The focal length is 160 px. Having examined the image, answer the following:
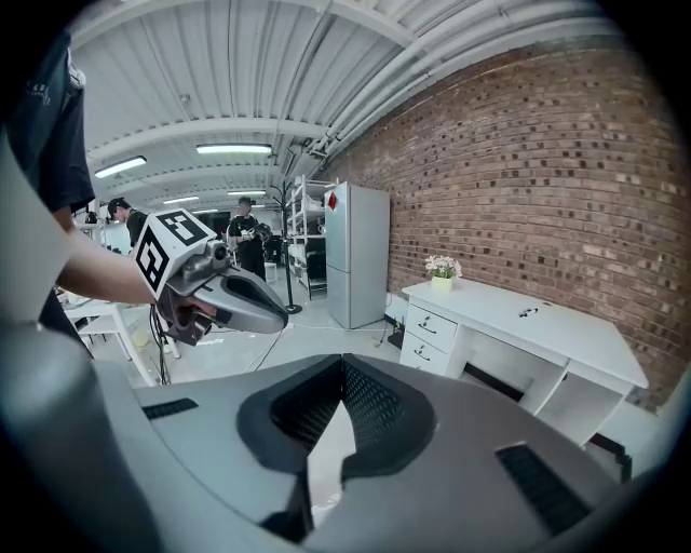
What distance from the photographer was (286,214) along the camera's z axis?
203.0 cm

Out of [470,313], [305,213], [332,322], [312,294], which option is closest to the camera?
[470,313]

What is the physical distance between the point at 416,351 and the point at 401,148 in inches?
76.89

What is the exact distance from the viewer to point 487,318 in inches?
22.12

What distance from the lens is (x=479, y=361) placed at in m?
0.972

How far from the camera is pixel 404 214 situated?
5.358ft

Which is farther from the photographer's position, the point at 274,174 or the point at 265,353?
the point at 274,174

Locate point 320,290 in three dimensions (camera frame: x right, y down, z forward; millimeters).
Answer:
(-457, 297, 3065)

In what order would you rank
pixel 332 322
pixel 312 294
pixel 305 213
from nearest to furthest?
1. pixel 332 322
2. pixel 305 213
3. pixel 312 294

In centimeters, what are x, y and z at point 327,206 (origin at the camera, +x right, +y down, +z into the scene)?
(-18.9, -77.4, 178.9)

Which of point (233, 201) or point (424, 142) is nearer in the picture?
point (424, 142)

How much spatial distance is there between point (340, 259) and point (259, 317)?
1551 millimetres

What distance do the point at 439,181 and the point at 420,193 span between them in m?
0.229

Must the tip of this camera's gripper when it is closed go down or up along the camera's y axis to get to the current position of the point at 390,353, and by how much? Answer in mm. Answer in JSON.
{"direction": "down", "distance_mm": 697}

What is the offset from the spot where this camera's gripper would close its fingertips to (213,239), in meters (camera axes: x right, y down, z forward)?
(-0.171, -0.101, 0.078)

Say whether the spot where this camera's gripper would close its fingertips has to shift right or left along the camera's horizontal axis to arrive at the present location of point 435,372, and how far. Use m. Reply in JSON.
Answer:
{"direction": "right", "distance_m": 0.552}

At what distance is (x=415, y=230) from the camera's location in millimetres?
1545

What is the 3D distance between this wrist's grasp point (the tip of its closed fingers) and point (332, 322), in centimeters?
198.4

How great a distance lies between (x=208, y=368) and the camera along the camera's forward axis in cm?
110.2

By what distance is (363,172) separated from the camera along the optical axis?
2134mm

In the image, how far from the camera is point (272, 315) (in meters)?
0.171

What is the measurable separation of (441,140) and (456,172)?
13.74 inches

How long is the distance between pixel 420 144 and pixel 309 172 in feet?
10.251

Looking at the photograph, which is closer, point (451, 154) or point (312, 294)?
point (451, 154)

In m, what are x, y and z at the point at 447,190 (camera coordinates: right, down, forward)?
(0.872, -0.707, 1.159)

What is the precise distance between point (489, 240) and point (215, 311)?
57.00 inches

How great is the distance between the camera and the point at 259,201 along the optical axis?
17.369 feet
